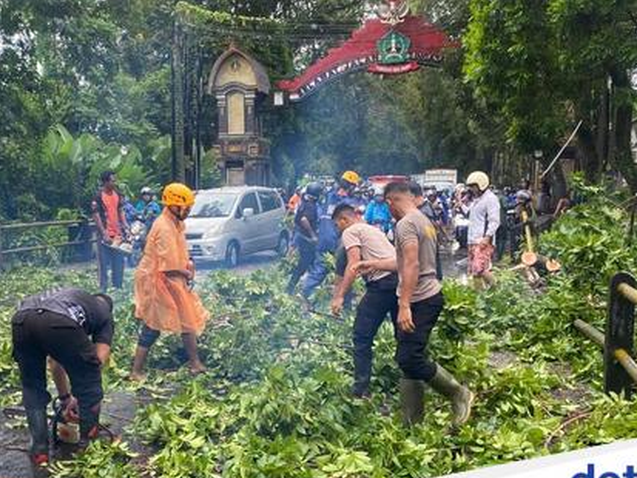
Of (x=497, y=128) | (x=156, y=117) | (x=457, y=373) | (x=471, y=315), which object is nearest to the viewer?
(x=457, y=373)

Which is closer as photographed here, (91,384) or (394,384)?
(91,384)

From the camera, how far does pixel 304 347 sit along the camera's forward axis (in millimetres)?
6646

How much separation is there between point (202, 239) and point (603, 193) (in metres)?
7.45

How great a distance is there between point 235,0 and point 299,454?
6571 mm

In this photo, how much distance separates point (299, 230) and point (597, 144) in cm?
568

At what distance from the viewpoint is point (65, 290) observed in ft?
14.4

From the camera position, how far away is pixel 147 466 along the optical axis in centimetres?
438

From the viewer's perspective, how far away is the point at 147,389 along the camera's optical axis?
6043 millimetres

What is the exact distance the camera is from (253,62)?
31.0 feet

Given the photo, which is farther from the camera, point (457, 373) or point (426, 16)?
point (426, 16)

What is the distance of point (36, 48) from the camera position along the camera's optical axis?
1340 cm

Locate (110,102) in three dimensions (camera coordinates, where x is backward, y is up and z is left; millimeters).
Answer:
(-17194, 2872, 4381)

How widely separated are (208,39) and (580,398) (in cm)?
600

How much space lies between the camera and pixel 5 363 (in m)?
6.34

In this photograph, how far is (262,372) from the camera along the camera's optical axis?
235 inches

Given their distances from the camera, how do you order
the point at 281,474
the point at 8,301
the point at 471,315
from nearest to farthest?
the point at 281,474 < the point at 471,315 < the point at 8,301

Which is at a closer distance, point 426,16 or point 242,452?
point 242,452

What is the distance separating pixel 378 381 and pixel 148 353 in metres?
1.99

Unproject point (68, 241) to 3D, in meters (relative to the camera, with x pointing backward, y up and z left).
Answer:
(-16.24, -0.05, 4.99)

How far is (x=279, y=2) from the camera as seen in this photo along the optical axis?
9.63 meters

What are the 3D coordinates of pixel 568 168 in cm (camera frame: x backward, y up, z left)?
(-1940, 162, -576)

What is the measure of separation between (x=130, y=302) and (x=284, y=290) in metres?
2.11
